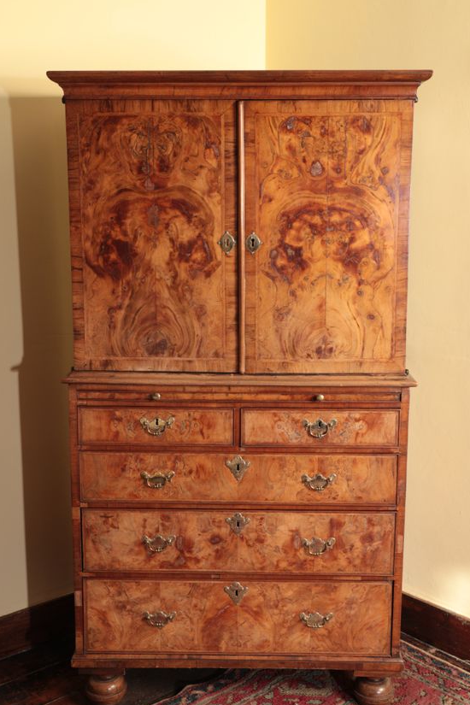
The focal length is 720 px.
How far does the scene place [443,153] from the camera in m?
2.57

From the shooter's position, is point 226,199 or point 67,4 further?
point 67,4

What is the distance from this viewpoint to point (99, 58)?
271cm

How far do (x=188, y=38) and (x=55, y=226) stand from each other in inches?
37.5

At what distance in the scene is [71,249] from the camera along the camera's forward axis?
2.21 m

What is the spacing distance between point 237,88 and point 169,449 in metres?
1.11

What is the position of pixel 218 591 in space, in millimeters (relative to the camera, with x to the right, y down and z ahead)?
(-53, 765, 2313)

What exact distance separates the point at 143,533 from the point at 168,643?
379 mm

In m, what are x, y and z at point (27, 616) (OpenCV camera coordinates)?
(-0.78, 1.00, 2.74)

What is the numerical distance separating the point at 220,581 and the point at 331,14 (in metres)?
2.19

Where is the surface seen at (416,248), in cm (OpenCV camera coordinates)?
(68, -39, 268)

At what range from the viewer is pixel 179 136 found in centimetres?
216

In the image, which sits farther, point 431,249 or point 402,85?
point 431,249

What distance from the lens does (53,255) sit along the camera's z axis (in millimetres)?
2728

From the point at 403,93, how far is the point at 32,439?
5.88 ft

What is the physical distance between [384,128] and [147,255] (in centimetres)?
81

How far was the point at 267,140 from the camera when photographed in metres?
2.15

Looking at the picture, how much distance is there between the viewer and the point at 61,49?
2.63m

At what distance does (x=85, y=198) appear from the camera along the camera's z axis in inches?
86.6

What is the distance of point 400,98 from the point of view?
212 cm
